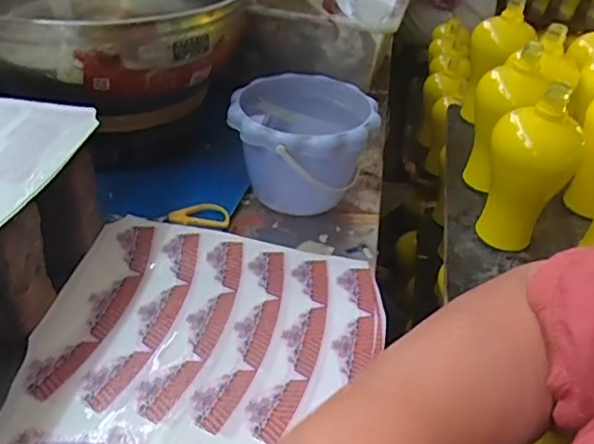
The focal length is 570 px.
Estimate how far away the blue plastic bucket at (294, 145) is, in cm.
62.9
